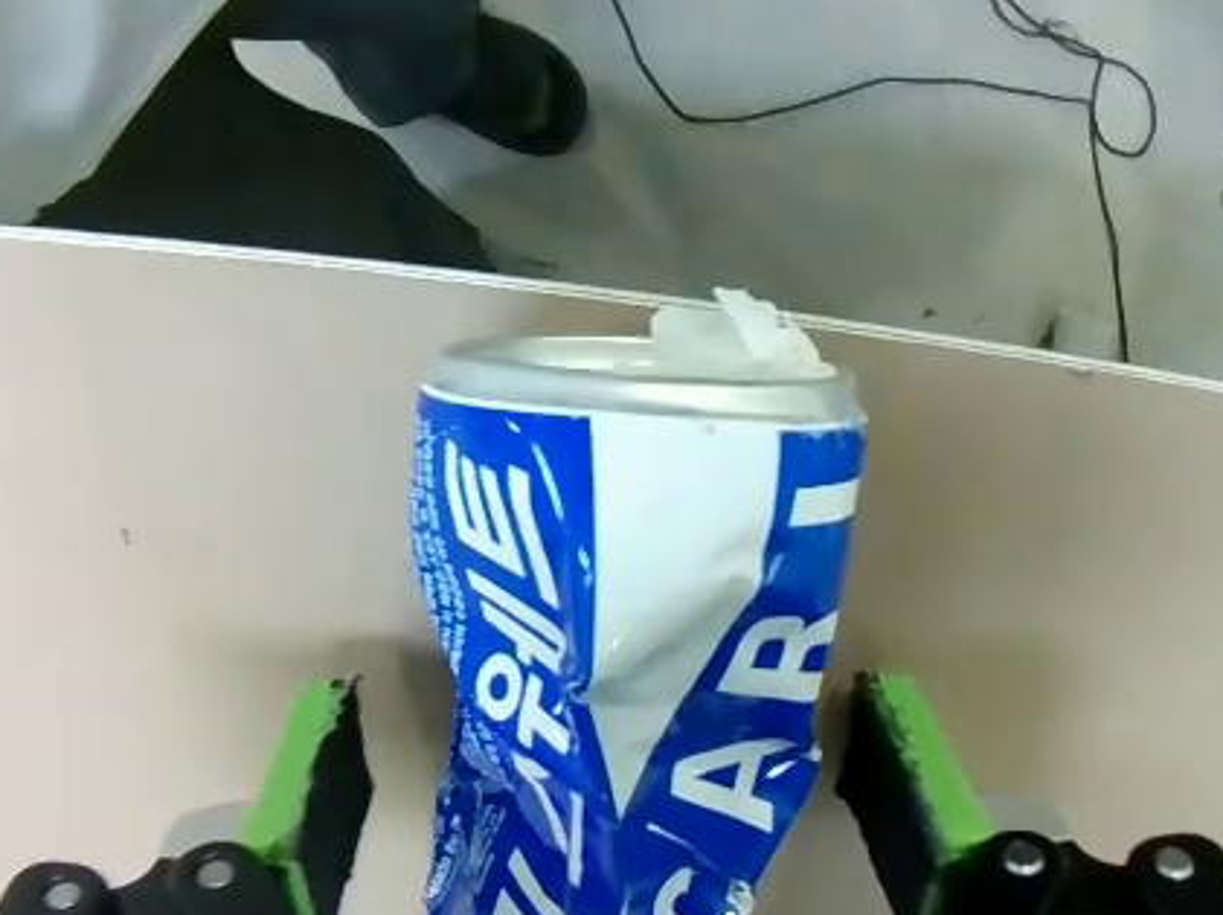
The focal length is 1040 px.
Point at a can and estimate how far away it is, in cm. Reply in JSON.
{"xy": [637, 707], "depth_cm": 11.0}
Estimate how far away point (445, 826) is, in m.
0.137
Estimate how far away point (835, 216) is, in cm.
98.6
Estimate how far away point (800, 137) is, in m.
0.979
